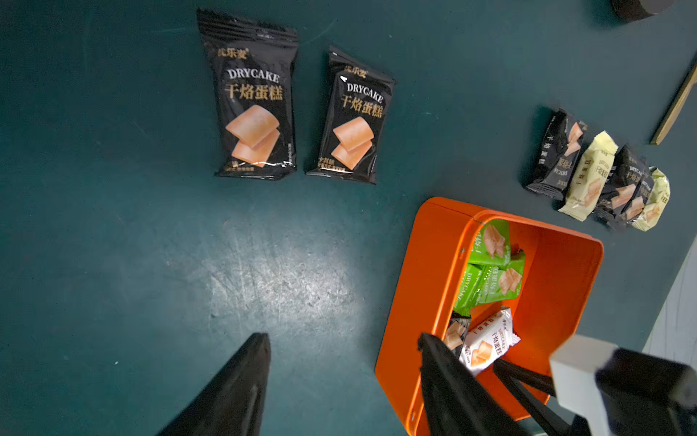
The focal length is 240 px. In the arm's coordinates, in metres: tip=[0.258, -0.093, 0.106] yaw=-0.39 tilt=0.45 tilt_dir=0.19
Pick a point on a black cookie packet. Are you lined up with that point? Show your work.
Black cookie packet: at (560, 149)
Where the gripper would land: (297, 256)
Error right in the image ≈ 0.262 m
Error up in the image ≈ 0.072 m
Image right, in the arm's axes = (cos(yaw), sin(yaw)) = (cos(-0.39), sin(-0.39)) = (0.925, -0.380)
Image up, in the arm's axes = (-sin(yaw), cos(yaw)) = (0.380, 0.925)
Move = error right * image right + error up * image up = 0.262 * (0.925, -0.380) + 0.072 * (0.380, 0.925) = (0.270, -0.033) m
Target = tip + move = (0.258, -0.093) + (0.270, -0.033) = (0.528, -0.126) m
Length of the move = sqrt(0.270^2 + (-0.033)^2) = 0.272 m
Lined up (within 0.02 m)? 0.272 >= 0.02, so no
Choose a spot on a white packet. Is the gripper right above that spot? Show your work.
White packet: at (490, 339)
Where the gripper would land: (297, 256)
Error right in the image ≈ 0.200 m
Error up in the image ≈ -0.115 m
Image right, in the arm's axes = (cos(yaw), sin(yaw)) = (cos(-0.39), sin(-0.39)) = (0.925, -0.380)
Image up, in the arm's axes = (-sin(yaw), cos(yaw)) = (0.380, 0.925)
Move = error right * image right + error up * image up = 0.200 * (0.925, -0.380) + (-0.115) * (0.380, 0.925) = (0.141, -0.182) m
Target = tip + move = (0.258, -0.093) + (0.141, -0.182) = (0.399, -0.275) m
Length of the move = sqrt(0.141^2 + (-0.182)^2) = 0.230 m
Lined up (within 0.02 m)? 0.230 >= 0.02, so no
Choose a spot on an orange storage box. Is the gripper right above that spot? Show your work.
Orange storage box: at (562, 253)
Where the gripper would land: (297, 256)
Error right in the image ≈ 0.275 m
Error up in the image ≈ -0.028 m
Image right, in the arm's axes = (cos(yaw), sin(yaw)) = (cos(-0.39), sin(-0.39)) = (0.925, -0.380)
Image up, in the arm's axes = (-sin(yaw), cos(yaw)) = (0.380, 0.925)
Move = error right * image right + error up * image up = 0.275 * (0.925, -0.380) + (-0.028) * (0.380, 0.925) = (0.244, -0.130) m
Target = tip + move = (0.258, -0.093) + (0.244, -0.130) = (0.502, -0.223) m
Length of the move = sqrt(0.244^2 + (-0.130)^2) = 0.276 m
Lined up (within 0.02 m)? 0.276 >= 0.02, so no
